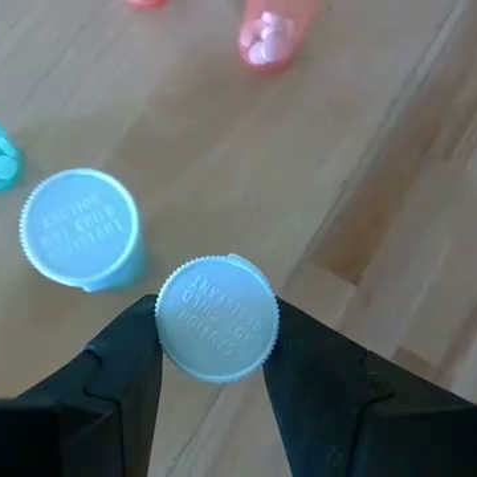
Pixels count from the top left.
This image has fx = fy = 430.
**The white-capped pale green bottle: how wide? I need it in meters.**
approx. 0.026 metres

